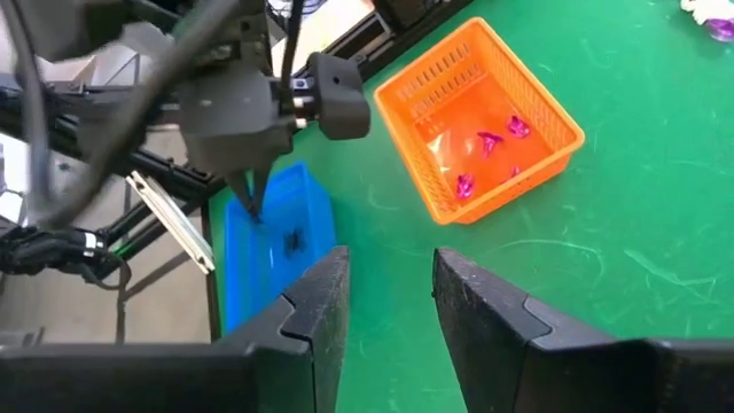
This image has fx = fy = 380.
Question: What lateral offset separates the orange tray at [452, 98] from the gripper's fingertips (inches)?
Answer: right 2.9 inches

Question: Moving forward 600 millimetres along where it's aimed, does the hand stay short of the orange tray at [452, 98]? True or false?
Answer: false

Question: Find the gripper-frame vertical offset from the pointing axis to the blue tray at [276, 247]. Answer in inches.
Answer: down 5.3 inches

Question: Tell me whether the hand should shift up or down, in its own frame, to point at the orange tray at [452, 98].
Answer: up

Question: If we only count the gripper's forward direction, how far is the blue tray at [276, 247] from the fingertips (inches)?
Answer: 11.1 inches

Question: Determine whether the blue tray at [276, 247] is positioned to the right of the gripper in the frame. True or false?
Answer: false

